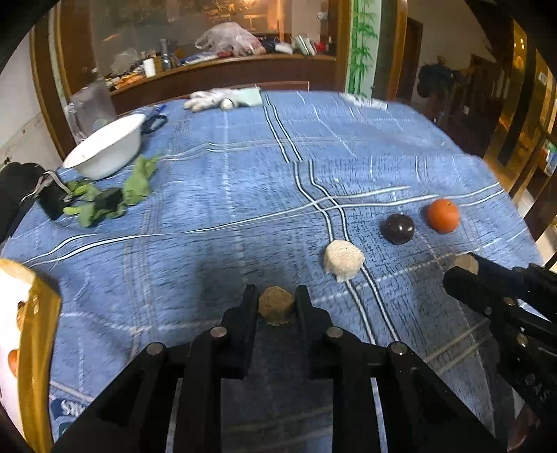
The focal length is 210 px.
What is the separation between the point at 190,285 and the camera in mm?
132

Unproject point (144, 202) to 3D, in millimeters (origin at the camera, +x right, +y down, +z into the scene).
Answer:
(-137, -34, 193)

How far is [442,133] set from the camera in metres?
0.333

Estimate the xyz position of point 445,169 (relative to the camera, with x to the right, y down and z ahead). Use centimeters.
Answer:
(23.6, -9.2, 21.9)

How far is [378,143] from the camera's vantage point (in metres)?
0.266

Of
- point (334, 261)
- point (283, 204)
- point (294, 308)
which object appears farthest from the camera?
point (283, 204)

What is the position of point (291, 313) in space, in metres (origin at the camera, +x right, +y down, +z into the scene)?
(0.008, 0.043, 0.114)

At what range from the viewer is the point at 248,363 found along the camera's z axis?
7.1 cm

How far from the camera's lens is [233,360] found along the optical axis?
6.7cm

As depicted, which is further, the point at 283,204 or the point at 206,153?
the point at 206,153

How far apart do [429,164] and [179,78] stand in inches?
31.07

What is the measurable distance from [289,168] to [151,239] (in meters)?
0.151

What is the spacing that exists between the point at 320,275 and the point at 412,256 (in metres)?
0.084

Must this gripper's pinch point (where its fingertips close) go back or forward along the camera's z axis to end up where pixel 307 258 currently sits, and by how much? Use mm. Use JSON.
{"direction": "forward", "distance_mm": 22}

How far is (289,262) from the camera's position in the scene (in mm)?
149

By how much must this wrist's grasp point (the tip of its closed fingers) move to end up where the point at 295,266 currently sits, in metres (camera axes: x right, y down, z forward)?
(0.014, -0.013, 0.018)

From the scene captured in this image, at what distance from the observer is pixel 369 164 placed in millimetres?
225

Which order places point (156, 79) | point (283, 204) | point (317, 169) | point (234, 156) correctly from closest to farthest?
point (283, 204) < point (317, 169) < point (234, 156) < point (156, 79)

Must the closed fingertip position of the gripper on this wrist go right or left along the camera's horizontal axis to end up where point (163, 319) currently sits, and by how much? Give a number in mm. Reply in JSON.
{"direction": "left", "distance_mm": 75}

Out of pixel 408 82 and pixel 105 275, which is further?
pixel 408 82

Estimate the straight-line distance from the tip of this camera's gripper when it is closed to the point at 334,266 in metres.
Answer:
0.041

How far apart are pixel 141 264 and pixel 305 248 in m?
0.122

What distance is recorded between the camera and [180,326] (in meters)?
0.120

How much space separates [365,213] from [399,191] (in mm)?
62

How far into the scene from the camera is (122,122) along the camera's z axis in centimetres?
26.0

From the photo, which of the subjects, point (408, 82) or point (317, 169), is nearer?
point (317, 169)

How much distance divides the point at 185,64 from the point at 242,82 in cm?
24.4
